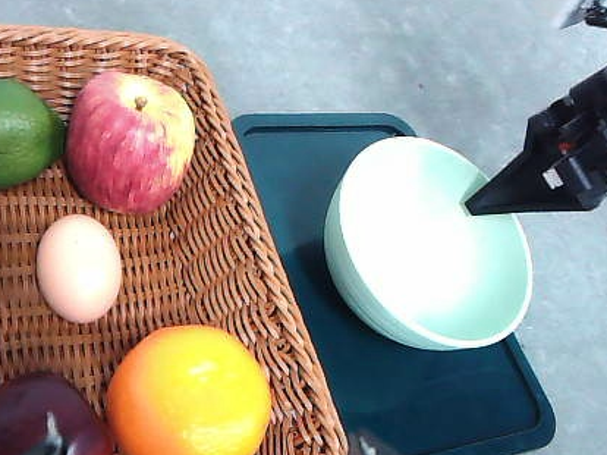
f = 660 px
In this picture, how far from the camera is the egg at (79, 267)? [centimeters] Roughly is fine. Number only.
34
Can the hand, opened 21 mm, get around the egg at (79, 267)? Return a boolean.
false
